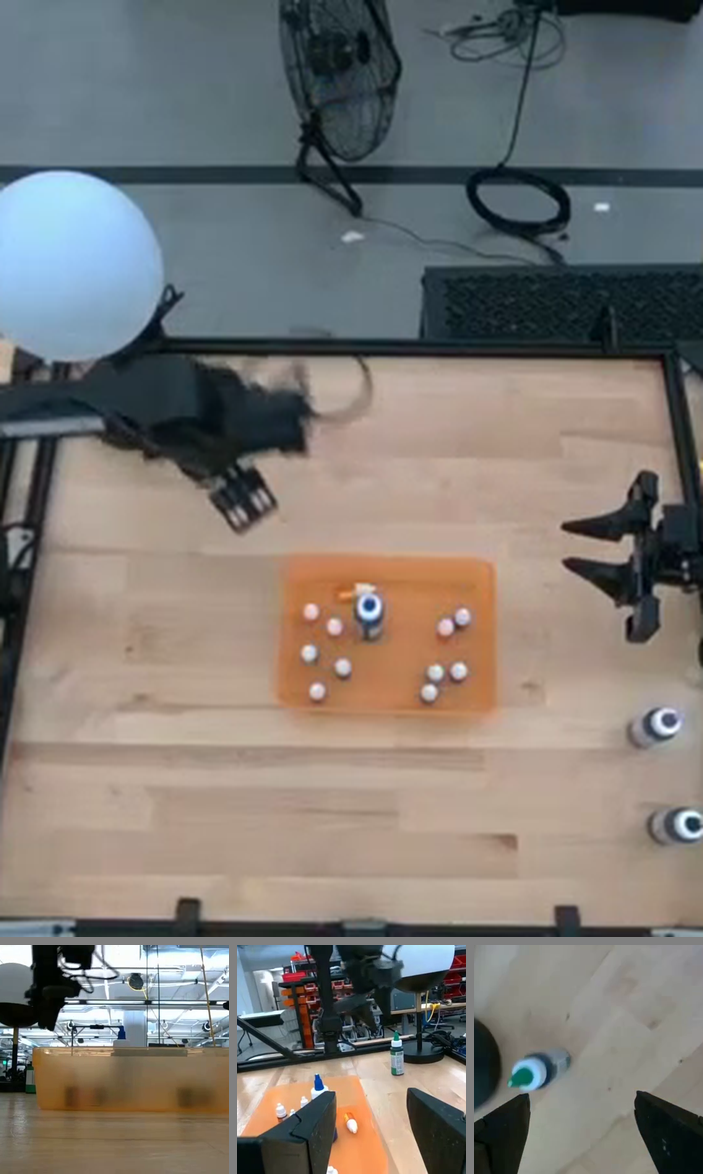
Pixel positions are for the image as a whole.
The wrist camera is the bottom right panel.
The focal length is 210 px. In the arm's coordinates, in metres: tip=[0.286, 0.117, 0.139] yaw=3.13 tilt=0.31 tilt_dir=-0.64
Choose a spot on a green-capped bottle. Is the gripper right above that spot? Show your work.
Green-capped bottle: at (538, 1070)
Spot straight below the gripper: (600, 1058)
Gap right in the picture ≈ -0.045 m
Gap up in the picture ≈ 0.002 m
Picture right, in the arm's axes = (cos(yaw), sin(yaw)) = (cos(3.13), sin(3.13)) = (-1.000, 0.012)
Picture up, in the arm's axes = (-sin(yaw), cos(yaw)) = (-0.012, -1.000)
Move = gap right × picture right + gap up × picture up = -0.045 × (-1.000, 0.012) + 0.002 × (-0.012, -1.000) = (0.045, -0.003) m
Target = tip + move = (0.286, 0.117) + (0.045, -0.003) = (0.331, 0.114) m
Length of the move = √(0.045² + (-0.003)²) = 0.045 m
Lined up (within 0.02 m)? 0.045 ≥ 0.02, so no
